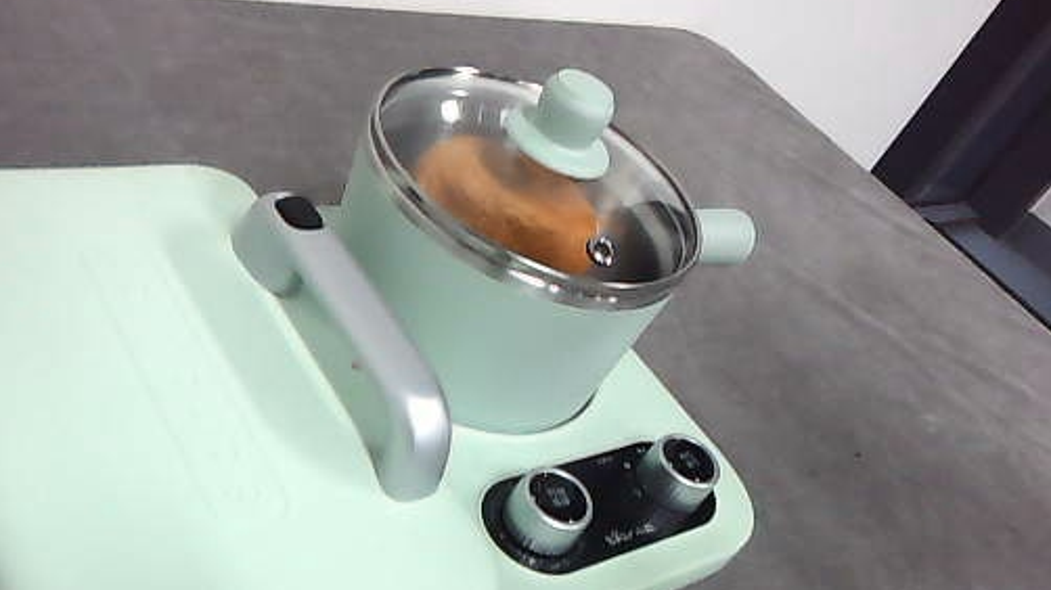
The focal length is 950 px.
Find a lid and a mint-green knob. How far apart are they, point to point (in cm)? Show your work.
Lid: at (513, 168), depth ~ 41.4 cm
Mint-green knob: at (560, 132), depth ~ 40.2 cm
Difference in the image plane ~ 2.1 cm
Depth difference = 41.4 - 40.2 = 1.2 cm
Total distance = sqrt(difference in the image plane**2 + depth difference**2) = sqrt(2.1**2 + 1.2**2) = 2.4 cm
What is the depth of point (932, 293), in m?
0.82
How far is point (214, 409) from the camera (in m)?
0.34
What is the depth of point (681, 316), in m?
0.66
